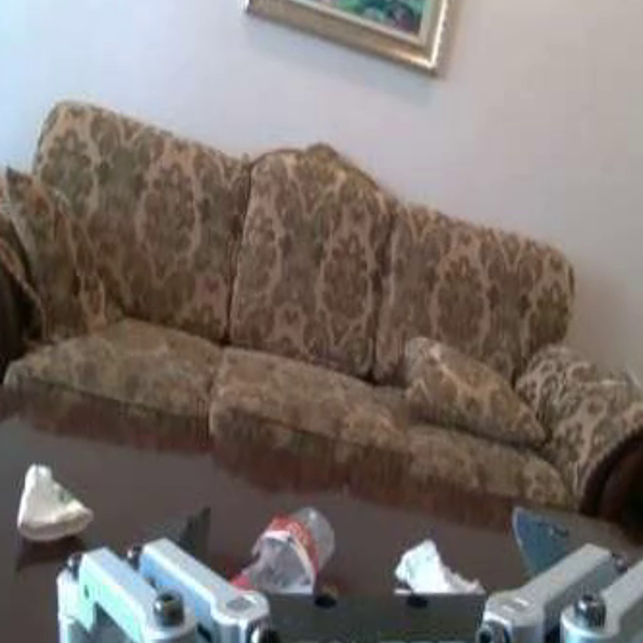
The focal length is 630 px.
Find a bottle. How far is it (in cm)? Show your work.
Position in the image: (294, 547)
Edge pixels: (259, 537), (317, 572)
Span in pixels = sqrt((317 - 259)^2 + (572 - 537)^2) = 68 px
Physical span ≈ 9.0 cm
Depth = focal length * physical span / span in pixels = 630 * 9.0 / 68 = 83.4 cm
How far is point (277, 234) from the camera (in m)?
2.316
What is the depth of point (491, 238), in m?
2.446
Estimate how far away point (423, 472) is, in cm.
177.0
